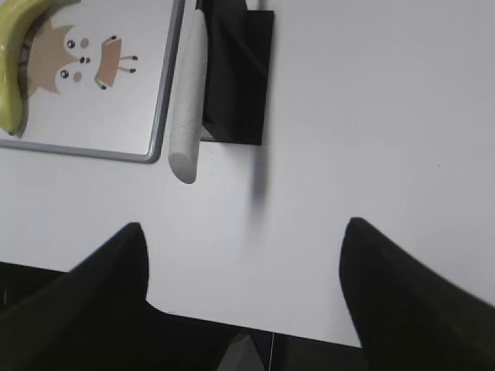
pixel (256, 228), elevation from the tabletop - 0 millimeters
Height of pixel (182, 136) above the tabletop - 146 millimeters
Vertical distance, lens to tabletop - 391 millimeters
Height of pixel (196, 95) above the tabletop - 138 millimeters
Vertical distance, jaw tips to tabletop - 269 millimeters
